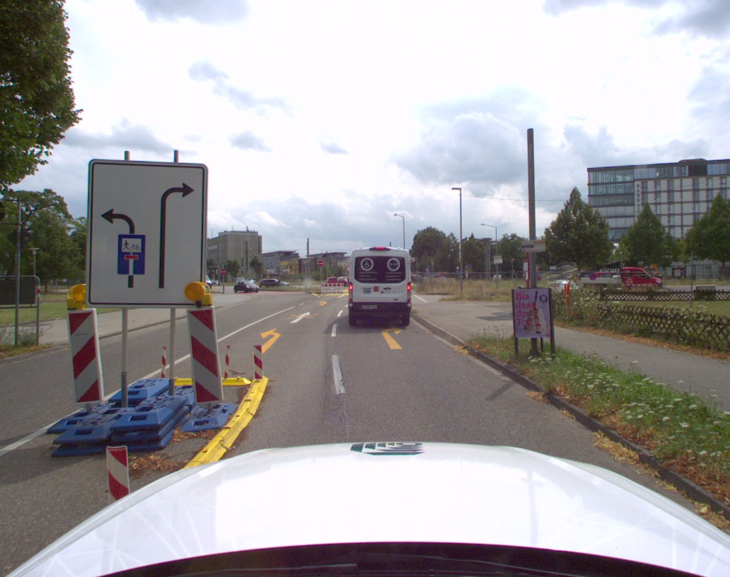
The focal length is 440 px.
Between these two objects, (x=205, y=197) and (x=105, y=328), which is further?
(x=105, y=328)

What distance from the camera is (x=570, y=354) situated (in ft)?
22.9

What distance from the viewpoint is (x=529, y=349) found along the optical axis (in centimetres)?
769

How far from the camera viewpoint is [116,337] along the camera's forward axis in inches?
524

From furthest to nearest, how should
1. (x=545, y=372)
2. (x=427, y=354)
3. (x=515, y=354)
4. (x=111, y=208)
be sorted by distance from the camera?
1. (x=427, y=354)
2. (x=515, y=354)
3. (x=545, y=372)
4. (x=111, y=208)

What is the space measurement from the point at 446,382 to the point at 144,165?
16.1 feet

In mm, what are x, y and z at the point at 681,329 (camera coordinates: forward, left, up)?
(8339, -6190, -779)

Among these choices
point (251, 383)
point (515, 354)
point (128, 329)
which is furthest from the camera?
point (128, 329)

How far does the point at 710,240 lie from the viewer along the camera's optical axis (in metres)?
63.1

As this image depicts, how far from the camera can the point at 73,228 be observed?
2468 inches

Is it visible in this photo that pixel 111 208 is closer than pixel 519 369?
Yes

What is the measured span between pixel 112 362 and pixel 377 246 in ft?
24.0

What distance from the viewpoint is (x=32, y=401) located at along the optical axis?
6.24 metres

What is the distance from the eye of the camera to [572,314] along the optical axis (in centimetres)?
1225

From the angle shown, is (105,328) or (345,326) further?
(105,328)

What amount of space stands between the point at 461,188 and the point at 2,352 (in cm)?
2398

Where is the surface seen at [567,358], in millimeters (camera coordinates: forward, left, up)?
(7182, -3380, -1142)

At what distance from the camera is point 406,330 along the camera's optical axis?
42.4ft

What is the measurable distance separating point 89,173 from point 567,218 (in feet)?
229

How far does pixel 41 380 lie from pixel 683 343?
1147 cm

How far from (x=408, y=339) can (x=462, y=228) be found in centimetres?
1834

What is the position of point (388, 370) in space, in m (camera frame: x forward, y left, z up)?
(7.39, -0.42, -1.36)

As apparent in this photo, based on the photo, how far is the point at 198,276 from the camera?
5022 millimetres
